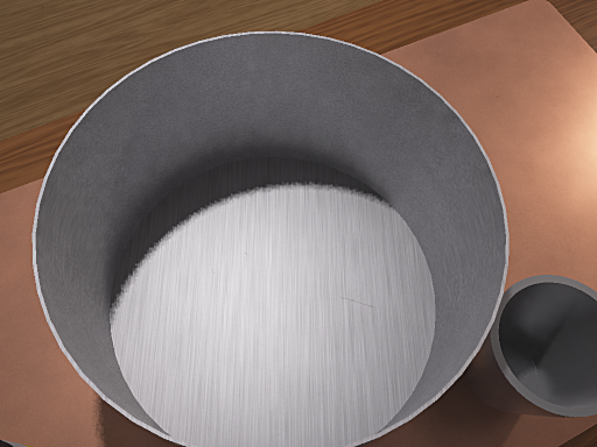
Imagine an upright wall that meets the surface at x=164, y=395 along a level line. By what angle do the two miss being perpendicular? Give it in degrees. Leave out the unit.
0
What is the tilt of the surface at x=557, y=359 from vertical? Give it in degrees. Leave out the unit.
10
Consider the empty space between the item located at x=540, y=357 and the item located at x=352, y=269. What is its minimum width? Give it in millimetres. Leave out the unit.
8
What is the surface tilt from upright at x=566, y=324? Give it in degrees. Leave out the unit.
9
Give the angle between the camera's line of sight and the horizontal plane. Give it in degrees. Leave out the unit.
64
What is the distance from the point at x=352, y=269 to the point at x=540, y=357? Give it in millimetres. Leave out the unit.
103
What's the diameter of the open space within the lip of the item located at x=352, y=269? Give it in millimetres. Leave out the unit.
169
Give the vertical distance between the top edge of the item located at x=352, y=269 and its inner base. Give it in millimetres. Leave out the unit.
99
